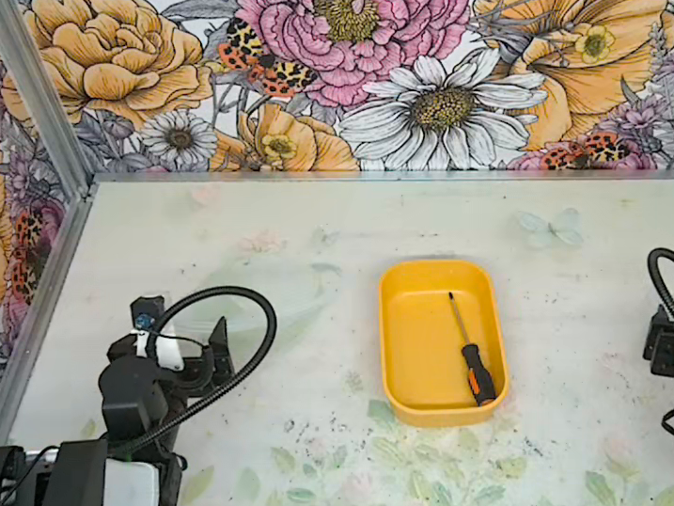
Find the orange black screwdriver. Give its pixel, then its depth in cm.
(483, 392), 94.5 cm
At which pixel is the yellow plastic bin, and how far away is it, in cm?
(424, 373), 98.4 cm
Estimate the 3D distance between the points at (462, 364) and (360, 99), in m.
0.46
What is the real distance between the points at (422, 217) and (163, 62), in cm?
47.8
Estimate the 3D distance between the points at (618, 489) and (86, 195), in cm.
97.5
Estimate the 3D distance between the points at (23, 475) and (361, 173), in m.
0.85
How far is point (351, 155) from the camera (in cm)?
125.6
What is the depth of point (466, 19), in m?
1.05
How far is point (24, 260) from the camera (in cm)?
110.4
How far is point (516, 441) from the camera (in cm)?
93.6
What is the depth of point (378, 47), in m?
1.09
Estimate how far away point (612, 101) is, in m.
1.17
